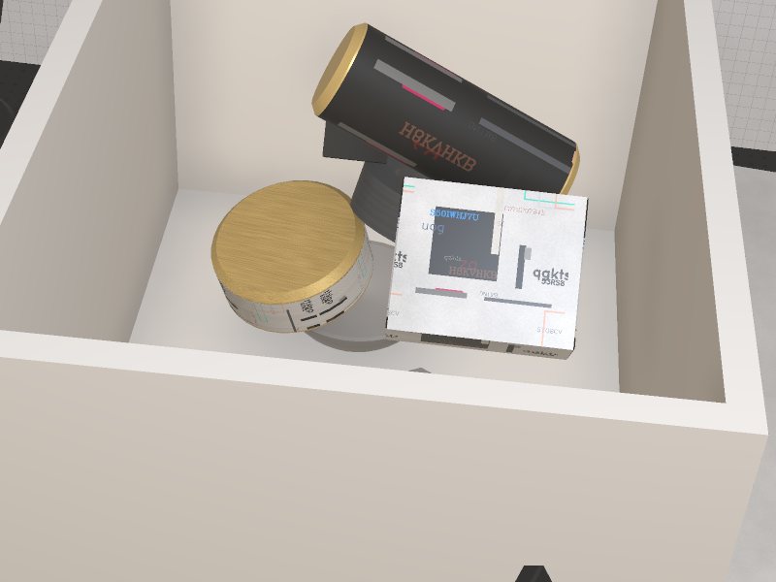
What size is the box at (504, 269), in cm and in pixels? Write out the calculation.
Real size ≈ 9.1 cm
Edge pixels: (393, 258), (580, 278)
Apparent size = √((580 - 393)² + (278 - 258)²) = 188 px
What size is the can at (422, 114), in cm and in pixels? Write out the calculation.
Real size ≈ 13.5 cm
Edge pixels: (329, 62), (560, 193)
Apparent size = √((560 - 329)² + (193 - 62)²) = 266 px
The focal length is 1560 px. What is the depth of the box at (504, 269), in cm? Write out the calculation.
Distance = focal length · real size / apparent size = 1560 · 9.1 / 188 = 75.5 cm
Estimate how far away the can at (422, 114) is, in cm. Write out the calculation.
Distance = focal length · real size / apparent size = 1560 · 13.5 / 266 = 79.2 cm
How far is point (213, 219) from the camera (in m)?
0.96
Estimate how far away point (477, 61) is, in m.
0.90
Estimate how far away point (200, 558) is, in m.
0.60
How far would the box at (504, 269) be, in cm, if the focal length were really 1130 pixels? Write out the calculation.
Distance = focal length · real size / apparent size = 1130 · 9.1 / 188 = 54.7 cm
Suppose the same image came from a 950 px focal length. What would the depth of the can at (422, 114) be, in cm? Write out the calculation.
Distance = focal length · real size / apparent size = 950 · 13.5 / 266 = 48.2 cm
